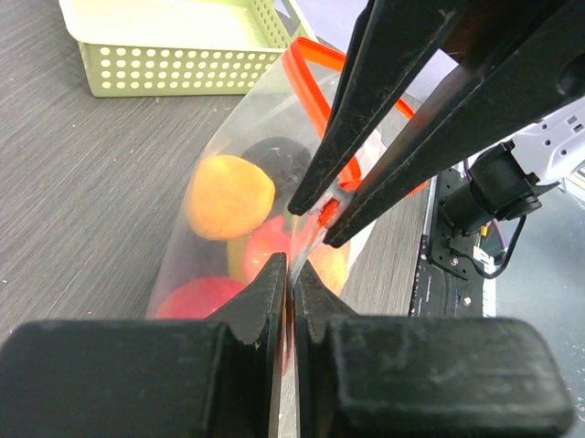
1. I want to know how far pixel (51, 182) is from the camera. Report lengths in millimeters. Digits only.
343
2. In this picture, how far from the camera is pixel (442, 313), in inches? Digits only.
17.8
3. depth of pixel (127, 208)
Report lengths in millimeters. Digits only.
360
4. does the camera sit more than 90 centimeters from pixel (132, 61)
nope
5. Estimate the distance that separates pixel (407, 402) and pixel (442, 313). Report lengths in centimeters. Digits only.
47.0
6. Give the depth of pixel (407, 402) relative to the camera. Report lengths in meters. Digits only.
0.030
